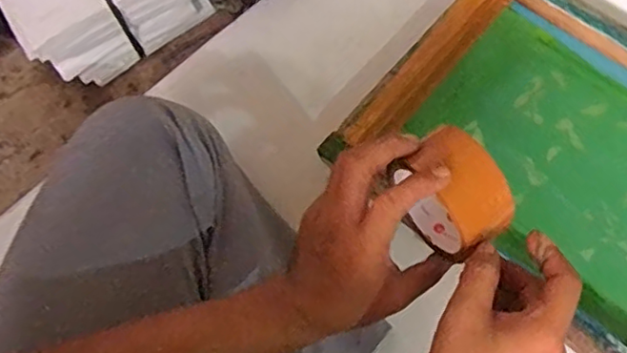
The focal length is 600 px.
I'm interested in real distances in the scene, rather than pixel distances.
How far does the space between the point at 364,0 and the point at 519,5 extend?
204mm

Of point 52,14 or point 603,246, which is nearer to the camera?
point 603,246

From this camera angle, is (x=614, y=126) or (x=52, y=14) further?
(x=52, y=14)

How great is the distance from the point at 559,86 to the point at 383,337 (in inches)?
14.13

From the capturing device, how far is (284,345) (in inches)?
18.10

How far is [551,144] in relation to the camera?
26.57 inches

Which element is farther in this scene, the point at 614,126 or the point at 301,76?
the point at 301,76

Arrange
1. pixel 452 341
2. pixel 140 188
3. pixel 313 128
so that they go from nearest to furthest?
pixel 452 341 → pixel 140 188 → pixel 313 128

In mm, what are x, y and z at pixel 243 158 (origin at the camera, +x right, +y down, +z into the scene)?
(-75, -22, 731)

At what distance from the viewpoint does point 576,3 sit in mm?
686

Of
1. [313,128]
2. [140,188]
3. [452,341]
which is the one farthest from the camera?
[313,128]

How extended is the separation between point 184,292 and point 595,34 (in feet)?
1.76

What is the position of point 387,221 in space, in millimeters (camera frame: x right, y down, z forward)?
(51, 29, 398)

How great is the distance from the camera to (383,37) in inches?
29.86

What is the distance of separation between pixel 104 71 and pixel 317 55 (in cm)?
26.7

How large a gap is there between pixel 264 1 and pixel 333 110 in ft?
0.61

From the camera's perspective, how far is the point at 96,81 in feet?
2.69

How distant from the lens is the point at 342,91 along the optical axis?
2.454ft

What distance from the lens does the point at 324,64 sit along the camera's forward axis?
765 mm

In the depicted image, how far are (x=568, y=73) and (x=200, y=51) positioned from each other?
46.3 centimetres

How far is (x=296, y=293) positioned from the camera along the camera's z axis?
45.9 cm

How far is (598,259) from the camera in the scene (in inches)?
24.70

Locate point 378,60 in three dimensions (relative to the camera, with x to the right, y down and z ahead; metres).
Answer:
(0.085, -0.146, 0.749)
